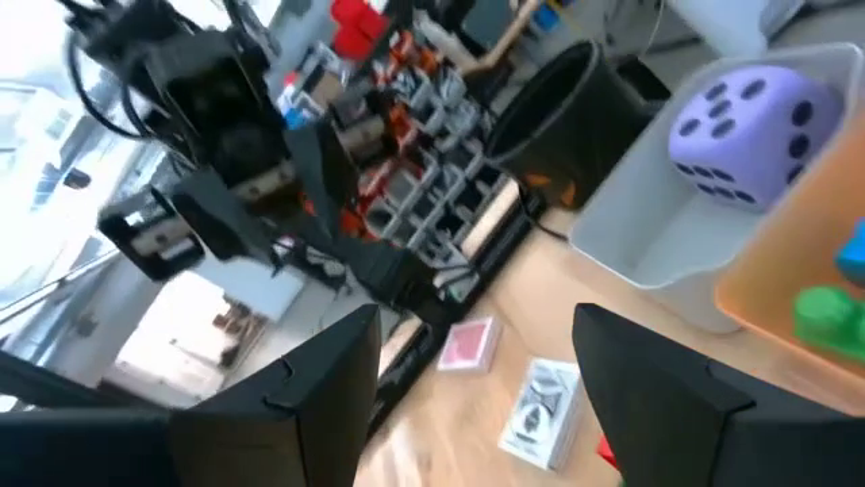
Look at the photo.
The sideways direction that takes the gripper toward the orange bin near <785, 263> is right.
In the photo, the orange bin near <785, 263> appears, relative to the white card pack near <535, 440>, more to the right.
